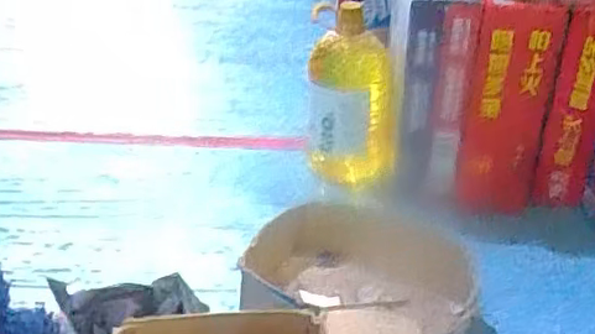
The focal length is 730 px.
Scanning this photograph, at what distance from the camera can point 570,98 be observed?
128.8 centimetres

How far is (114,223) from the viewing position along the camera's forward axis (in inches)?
52.79

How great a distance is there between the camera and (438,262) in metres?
1.16

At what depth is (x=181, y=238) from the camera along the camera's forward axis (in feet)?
4.13

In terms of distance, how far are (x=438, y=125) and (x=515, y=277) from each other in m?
0.30

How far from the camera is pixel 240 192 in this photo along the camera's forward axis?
4.726 feet

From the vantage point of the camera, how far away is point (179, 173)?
1.45 m

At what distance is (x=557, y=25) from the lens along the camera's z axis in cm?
121.7

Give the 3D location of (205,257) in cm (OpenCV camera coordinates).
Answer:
(-15.4, 15.3, 122.9)

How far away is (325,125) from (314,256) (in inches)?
13.86

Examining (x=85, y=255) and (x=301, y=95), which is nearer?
(x=85, y=255)

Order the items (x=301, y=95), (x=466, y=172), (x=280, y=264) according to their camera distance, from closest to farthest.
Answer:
(x=280, y=264) → (x=466, y=172) → (x=301, y=95)

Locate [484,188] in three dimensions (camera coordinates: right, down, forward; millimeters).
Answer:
(346, 40, 1341)

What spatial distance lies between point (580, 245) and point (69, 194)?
982 millimetres

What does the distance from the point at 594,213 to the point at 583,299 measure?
19.6 centimetres

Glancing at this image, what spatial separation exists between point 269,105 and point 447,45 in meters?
0.55

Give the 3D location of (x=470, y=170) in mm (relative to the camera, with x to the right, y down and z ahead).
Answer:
(317, 6, 1324)

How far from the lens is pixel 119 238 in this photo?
51.08 inches

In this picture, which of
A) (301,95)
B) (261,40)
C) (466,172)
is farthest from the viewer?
(261,40)

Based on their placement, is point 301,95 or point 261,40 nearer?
point 301,95

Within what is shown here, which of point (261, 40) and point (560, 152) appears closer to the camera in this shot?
point (560, 152)

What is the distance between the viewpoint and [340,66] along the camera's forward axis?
138.4 cm

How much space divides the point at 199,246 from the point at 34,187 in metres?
0.45
